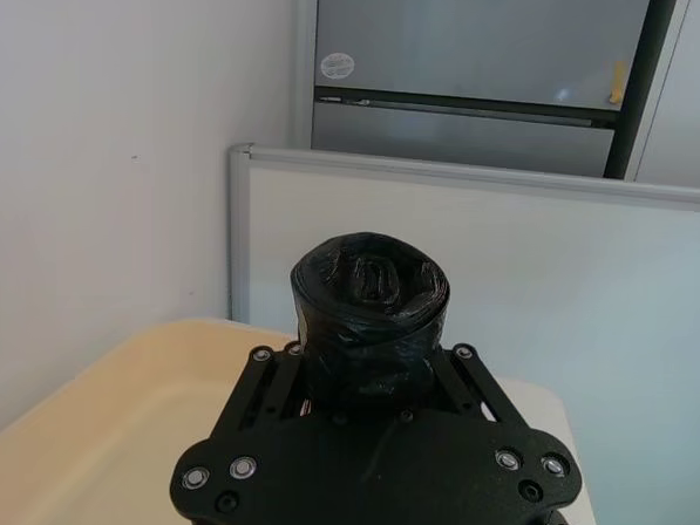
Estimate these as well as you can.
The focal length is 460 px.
Input: What's the z-distance of the spot at column 42, row 103 from the camera?
Output: 39 cm
Input: Looking at this photo, what's the depth of the spot at column 312, row 185?
Output: 71 cm
Input: Could you estimate how much farther the spot at column 629, row 418 is from the camera than the spot at column 631, row 205?
Output: 11 cm
Input: Depth of the spot at column 251, row 271 from the viewer?
Output: 77 cm
Input: The spot at column 631, row 348 or the spot at column 151, row 96: which one is nearer the camera?
Output: the spot at column 151, row 96
Input: What's the spatial distance between the spot at column 42, row 103 and the spot at column 631, row 348?
Output: 82 cm
Input: Quick check: how far is the spot at column 631, row 205 from the spot at column 629, row 418?
Output: 37 cm
Input: Find the real distance, not the image one, between the spot at column 151, row 96 and the spot at column 251, row 271.
Output: 32 cm
